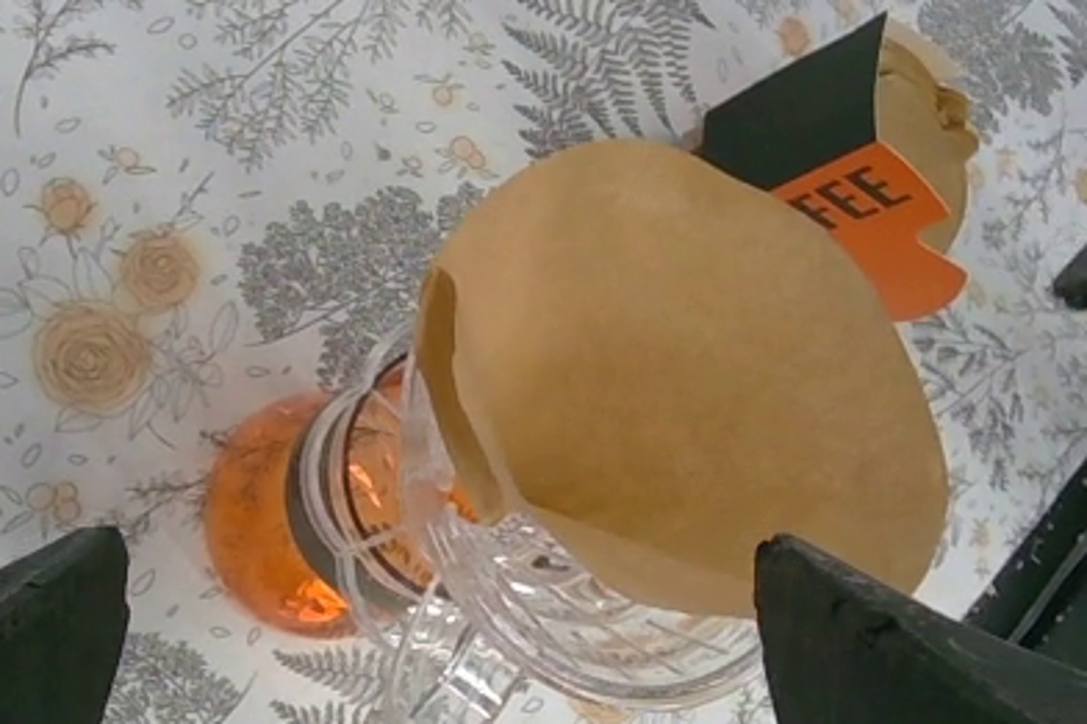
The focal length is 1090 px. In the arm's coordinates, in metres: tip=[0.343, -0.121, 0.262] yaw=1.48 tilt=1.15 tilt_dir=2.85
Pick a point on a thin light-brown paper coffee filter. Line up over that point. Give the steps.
Thin light-brown paper coffee filter: pixel (661, 367)
Where the gripper would land: (146, 631)
Error right in the picture ≈ 0.071 m
Error up in the picture ≈ 0.049 m
Picture right, in the arm's axes = (cos(yaw), sin(yaw)) = (cos(1.48), sin(1.48)) = (0.091, 0.996)
Picture up, in the arm's axes = (-sin(yaw), cos(yaw)) = (-0.996, 0.091)
Move = error right × picture right + error up × picture up = 0.071 × (0.091, 0.996) + 0.049 × (-0.996, 0.091) = (-0.042, 0.075) m
Goal = tip + move = (0.343, -0.121) + (-0.042, 0.075) = (0.301, -0.046) m
Length of the move = √((-0.042)² + 0.075²) = 0.086 m
Already lined up (within 0.02 m)? 0.086 ≥ 0.02, so no
